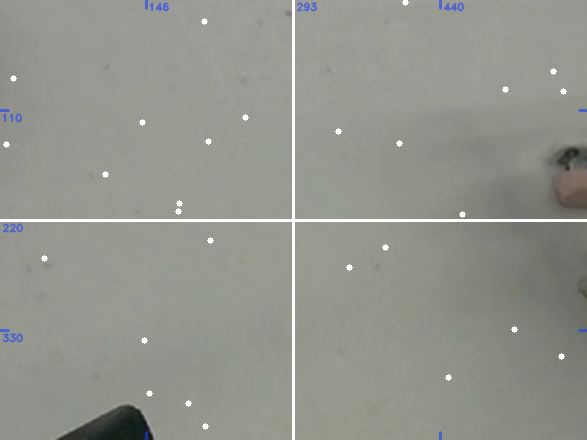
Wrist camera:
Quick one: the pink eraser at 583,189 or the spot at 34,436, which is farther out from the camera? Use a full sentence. Seen from the camera, of the spot at 34,436 and the pink eraser at 583,189 the further one is the pink eraser at 583,189.
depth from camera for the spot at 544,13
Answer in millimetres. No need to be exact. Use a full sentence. The spot at 544,13 appears at a camera distance of 634 millimetres.
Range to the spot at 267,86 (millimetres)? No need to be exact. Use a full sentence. The photo places the spot at 267,86 at a depth of 501 millimetres.
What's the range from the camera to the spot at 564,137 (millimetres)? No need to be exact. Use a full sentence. The spot at 564,137 has a depth from the camera of 568 millimetres.
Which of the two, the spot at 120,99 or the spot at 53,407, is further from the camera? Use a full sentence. Between the spot at 53,407 and the spot at 120,99, the one that lies farther from the camera is the spot at 120,99.
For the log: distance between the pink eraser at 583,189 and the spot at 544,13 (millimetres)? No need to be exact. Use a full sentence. Measured point to point, the pink eraser at 583,189 and the spot at 544,13 are 182 millimetres apart.
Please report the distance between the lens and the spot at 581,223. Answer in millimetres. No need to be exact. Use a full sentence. The distance from the camera to the spot at 581,223 is 528 millimetres.
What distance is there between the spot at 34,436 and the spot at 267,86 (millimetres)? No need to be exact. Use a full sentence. The straight-line distance between the spot at 34,436 and the spot at 267,86 is 242 millimetres.
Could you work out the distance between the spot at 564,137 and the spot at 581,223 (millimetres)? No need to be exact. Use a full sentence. The real-world distance between the spot at 564,137 and the spot at 581,223 is approximately 72 millimetres.
